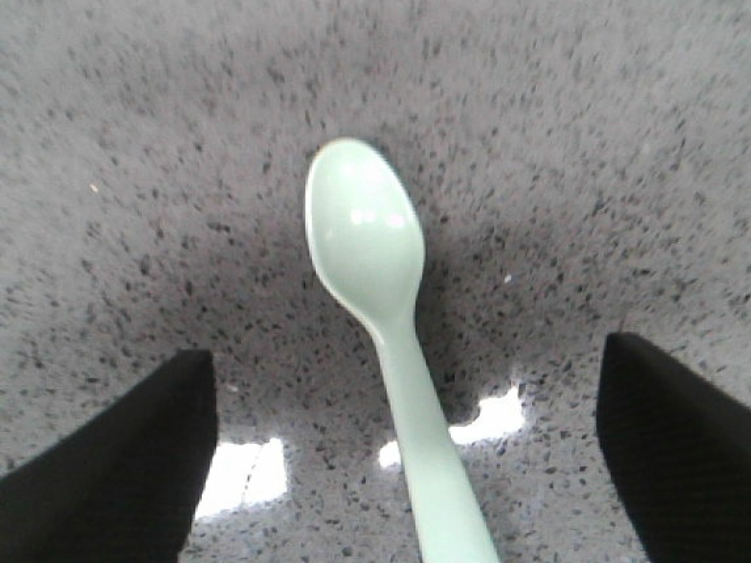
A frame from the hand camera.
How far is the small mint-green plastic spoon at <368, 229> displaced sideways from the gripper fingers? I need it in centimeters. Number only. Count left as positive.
0.9
